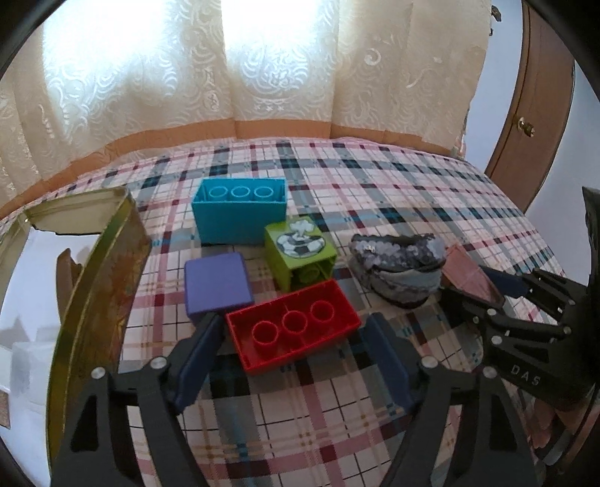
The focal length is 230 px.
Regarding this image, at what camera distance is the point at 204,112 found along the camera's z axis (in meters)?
0.252

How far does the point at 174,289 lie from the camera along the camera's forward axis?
14.0 cm

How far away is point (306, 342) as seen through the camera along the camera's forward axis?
106 mm

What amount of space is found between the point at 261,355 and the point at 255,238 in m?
0.088

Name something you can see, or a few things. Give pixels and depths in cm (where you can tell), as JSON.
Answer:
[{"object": "red brick", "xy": [293, 330]}, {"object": "sequinned pouch", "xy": [401, 266], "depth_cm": 12.8}, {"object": "purple block", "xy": [218, 281], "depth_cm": 12.6}, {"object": "open gold tin", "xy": [101, 285], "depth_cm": 9.4}]

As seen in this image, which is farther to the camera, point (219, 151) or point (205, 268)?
point (219, 151)

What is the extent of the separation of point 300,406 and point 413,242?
0.122m

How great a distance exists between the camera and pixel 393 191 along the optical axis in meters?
0.244

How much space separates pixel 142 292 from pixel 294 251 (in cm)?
11.0

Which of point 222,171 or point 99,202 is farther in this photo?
point 222,171

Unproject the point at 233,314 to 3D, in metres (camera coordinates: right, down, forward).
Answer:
(-0.028, 0.027, 0.103)

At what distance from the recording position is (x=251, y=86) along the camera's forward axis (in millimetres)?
241

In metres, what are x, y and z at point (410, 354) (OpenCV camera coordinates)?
(0.046, 0.038, 0.075)

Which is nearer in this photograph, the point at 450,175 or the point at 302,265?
the point at 302,265

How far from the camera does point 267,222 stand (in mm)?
152

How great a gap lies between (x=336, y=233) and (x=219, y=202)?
98 mm

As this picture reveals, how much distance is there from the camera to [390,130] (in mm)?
334

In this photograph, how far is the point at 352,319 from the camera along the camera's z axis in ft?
0.364
